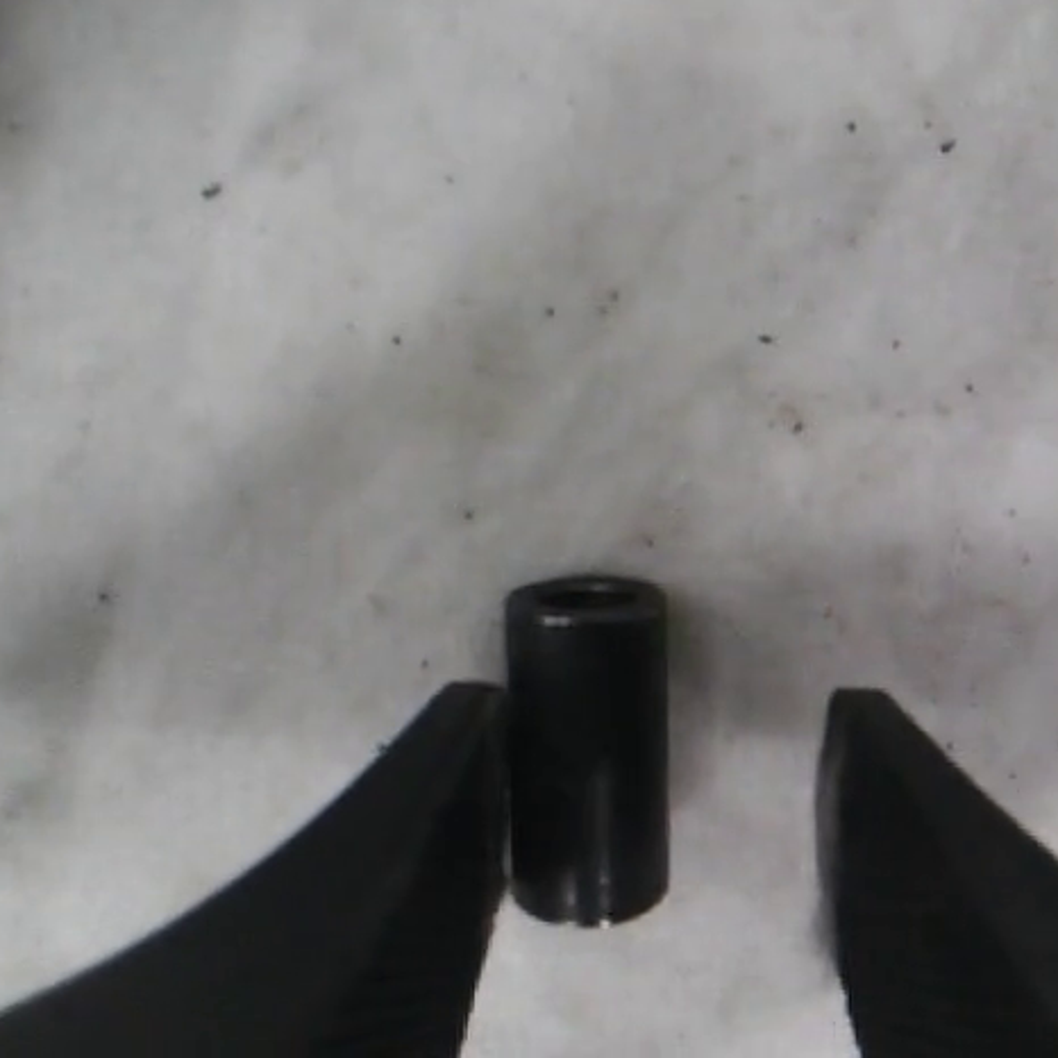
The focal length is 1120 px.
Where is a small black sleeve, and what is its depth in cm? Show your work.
Position in the image: (589, 750)
Edge pixels: (586, 575), (586, 927)
Size in pixels = 927 - 575 = 352 px
True size ~ 3.6 cm
Depth = focal length * true size / size in pixels = 1120 * 3.6 / 352 = 11.5 cm
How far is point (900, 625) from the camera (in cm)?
13.3
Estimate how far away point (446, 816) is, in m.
0.090
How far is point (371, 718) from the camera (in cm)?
12.6
